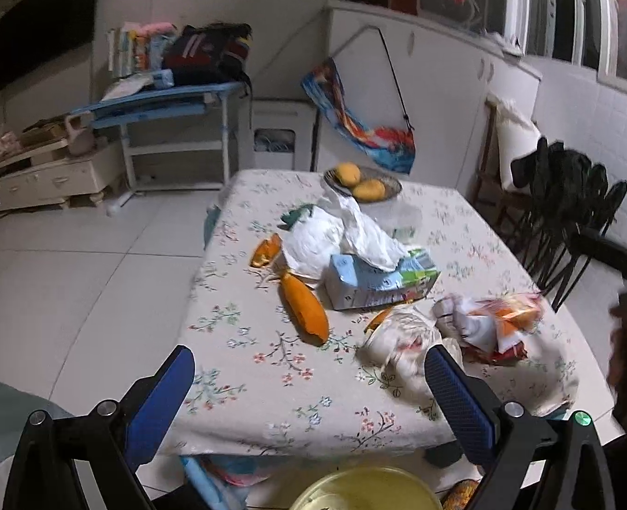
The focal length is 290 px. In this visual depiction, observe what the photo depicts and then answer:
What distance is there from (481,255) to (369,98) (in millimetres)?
1024

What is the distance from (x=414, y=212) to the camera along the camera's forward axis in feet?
1.23

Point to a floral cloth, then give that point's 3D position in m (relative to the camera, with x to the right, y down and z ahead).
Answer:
(264, 384), at (-0.041, 0.107, 0.218)

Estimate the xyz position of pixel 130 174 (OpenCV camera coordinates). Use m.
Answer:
(-1.016, -0.464, 1.319)

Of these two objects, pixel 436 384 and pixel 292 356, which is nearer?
pixel 436 384

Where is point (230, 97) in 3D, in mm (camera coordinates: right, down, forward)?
(-385, -744, 1159)

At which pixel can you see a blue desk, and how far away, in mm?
(161,101), 929 mm

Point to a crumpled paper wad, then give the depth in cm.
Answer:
(403, 342), 23.5 cm

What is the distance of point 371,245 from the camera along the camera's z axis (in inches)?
11.75

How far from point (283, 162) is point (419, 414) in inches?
51.31

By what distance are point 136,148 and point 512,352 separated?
1671 millimetres

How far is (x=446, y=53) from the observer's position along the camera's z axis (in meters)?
0.99

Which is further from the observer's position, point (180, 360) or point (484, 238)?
point (484, 238)

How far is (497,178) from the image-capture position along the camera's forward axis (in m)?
1.23

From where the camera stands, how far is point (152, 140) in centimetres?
133.8

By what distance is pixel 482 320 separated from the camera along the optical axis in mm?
243

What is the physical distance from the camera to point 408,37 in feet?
3.15

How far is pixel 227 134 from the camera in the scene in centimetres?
125.3

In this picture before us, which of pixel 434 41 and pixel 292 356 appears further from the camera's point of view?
pixel 434 41

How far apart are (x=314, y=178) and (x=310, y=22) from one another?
1130 mm
